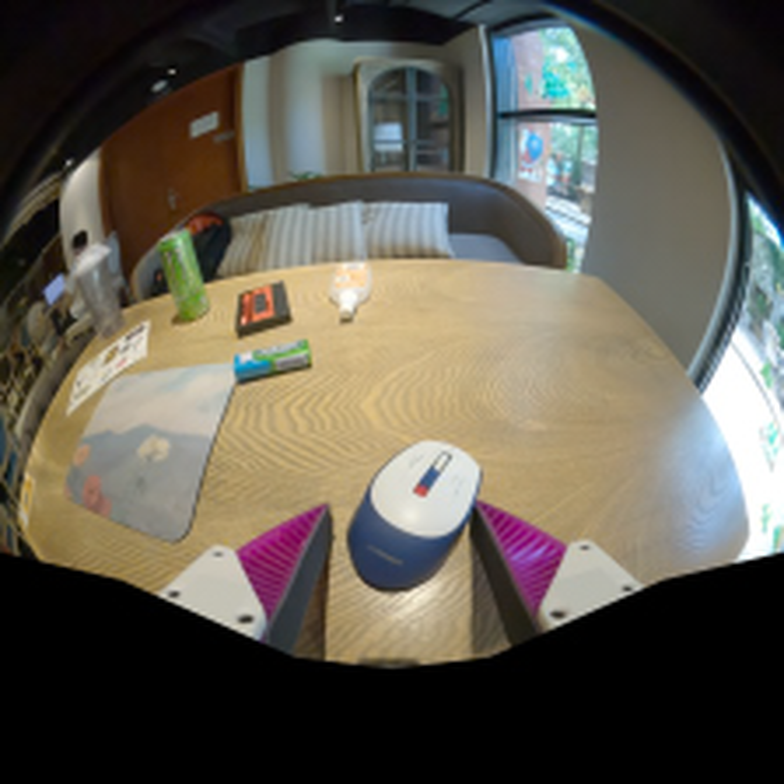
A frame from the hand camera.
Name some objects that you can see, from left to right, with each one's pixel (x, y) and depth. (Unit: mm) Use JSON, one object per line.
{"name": "green can", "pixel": [187, 288], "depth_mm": 375}
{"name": "striped cushion", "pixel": [243, 253], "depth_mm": 1123}
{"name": "green and blue box", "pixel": [250, 365], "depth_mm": 292}
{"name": "striped cushion", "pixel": [288, 232], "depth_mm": 1068}
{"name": "striped cushion", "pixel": [337, 232], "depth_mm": 1067}
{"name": "clear plastic bottle", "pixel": [351, 281], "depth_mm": 411}
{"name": "striped cushion", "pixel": [393, 229], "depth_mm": 1062}
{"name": "gray sofa", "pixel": [488, 218], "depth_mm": 1191}

